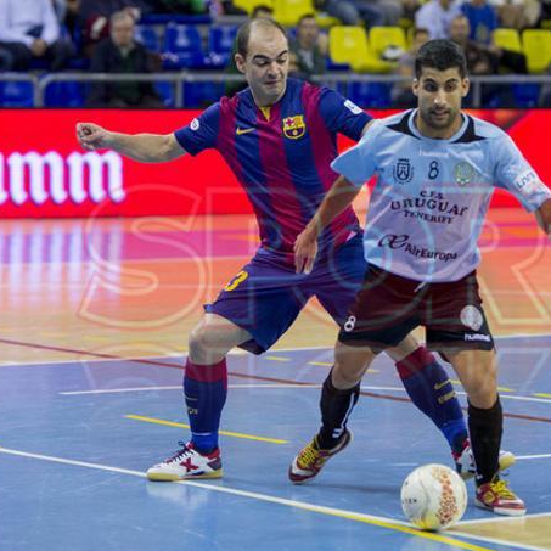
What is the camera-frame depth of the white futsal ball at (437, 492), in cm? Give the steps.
Edges: (400, 496), (467, 496)
Physical span across the line of sight ≈ 28.5 cm
Span in the image = 467 − 400 = 67 px
Focal length ≈ 1690 px
Distance from the camera = focal length × physical span / span in the image = 1690 × 28.5 / 67 = 718.9 cm
